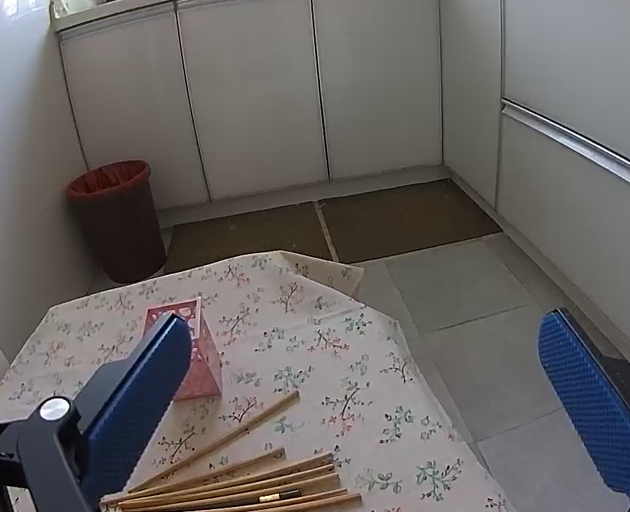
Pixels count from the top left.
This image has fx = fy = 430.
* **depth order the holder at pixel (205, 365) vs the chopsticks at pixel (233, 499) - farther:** The holder.
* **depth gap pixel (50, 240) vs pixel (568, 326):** 91.6 cm.
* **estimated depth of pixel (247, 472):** 41.9 cm.
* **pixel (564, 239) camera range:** 82.4 cm.
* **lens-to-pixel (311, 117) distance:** 130.6 cm.
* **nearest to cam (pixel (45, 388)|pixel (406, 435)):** Pixel (406, 435).
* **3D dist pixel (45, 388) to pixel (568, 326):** 66.9 cm.
